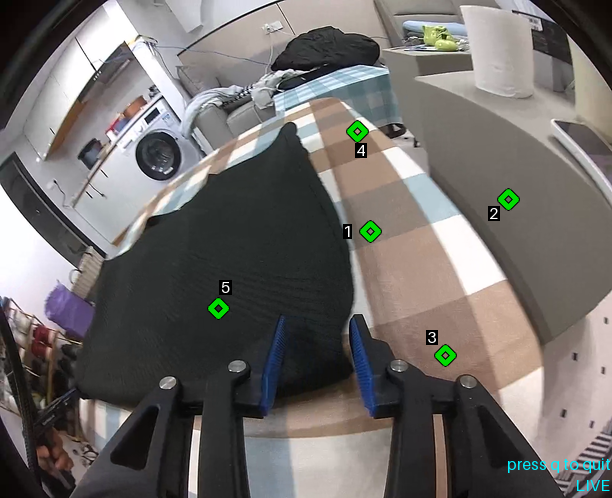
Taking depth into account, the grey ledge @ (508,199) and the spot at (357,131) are 0.24 m apart.
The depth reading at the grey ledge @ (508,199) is 0.19 m.
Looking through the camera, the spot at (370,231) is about 0.20 m away.
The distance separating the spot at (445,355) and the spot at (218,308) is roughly 0.18 m.
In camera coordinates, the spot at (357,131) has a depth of 0.31 m.
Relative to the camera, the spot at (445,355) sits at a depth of 0.12 m.
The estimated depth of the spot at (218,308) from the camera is 0.20 m.
